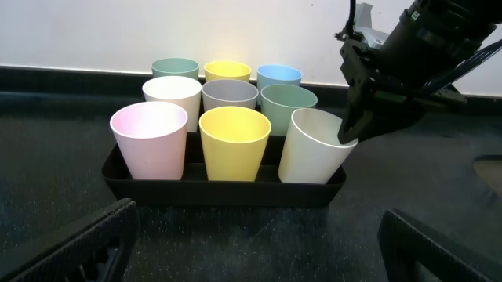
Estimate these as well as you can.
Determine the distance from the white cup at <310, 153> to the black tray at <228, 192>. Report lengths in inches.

about 3.7 in

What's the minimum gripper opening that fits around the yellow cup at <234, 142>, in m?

about 0.066 m

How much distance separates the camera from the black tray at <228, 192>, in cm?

about 26.8 cm

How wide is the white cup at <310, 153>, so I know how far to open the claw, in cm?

about 6.4 cm

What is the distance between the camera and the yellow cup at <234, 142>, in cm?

about 23.9 cm

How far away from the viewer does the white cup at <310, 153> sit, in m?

about 0.253 m

